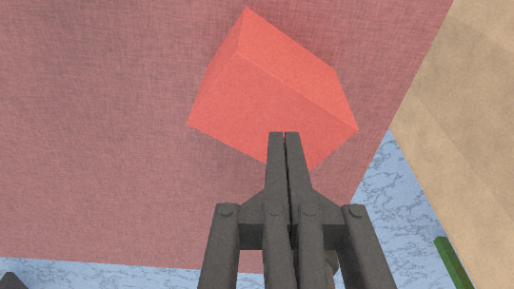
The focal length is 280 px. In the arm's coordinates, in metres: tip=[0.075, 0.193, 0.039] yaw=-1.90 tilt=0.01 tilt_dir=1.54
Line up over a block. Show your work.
Block: pixel (270, 93)
Where the gripper would land: (280, 106)
Gap right in the picture ~ -0.005 m
Gap up in the picture ~ 0.009 m
Picture right, in the arm's axes = (cos(yaw), sin(yaw)) = (cos(-1.90), sin(-1.90)) = (-0.323, -0.946)
Picture up, in the arm's axes = (-sin(yaw), cos(yaw)) = (0.946, -0.323)
Move = gap right * picture right + gap up * picture up = -0.005 * (-0.323, -0.946) + 0.009 * (0.946, -0.323) = (0.010, 0.002) m
New position = tip + move = (0.075, 0.193) + (0.010, 0.002) = (0.085, 0.195) m
Distance to move = sqrt(0.010**2 + 0.002**2) = 0.010 m
Lined up before the move (within 0.02 m)? 0.010 < 0.02, so yes
